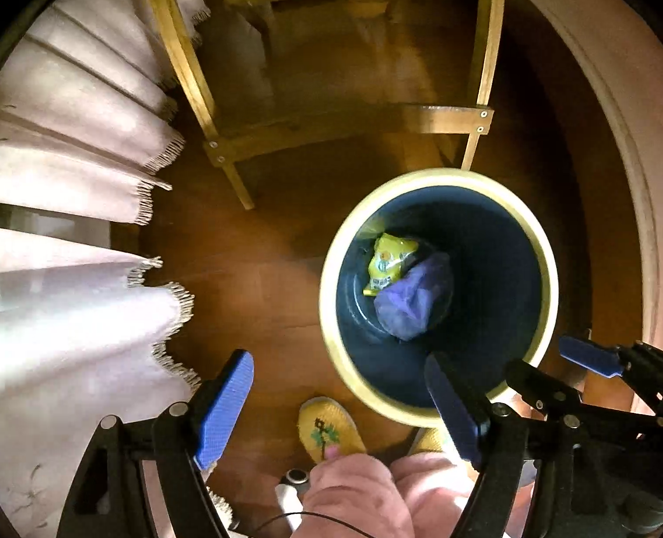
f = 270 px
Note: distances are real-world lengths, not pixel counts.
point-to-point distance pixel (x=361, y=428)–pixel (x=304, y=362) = 164 millimetres
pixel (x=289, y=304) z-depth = 434 millimetres
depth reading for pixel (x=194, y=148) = 457 millimetres
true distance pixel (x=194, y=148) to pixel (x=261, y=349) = 415 millimetres
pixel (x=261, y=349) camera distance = 432 millimetres
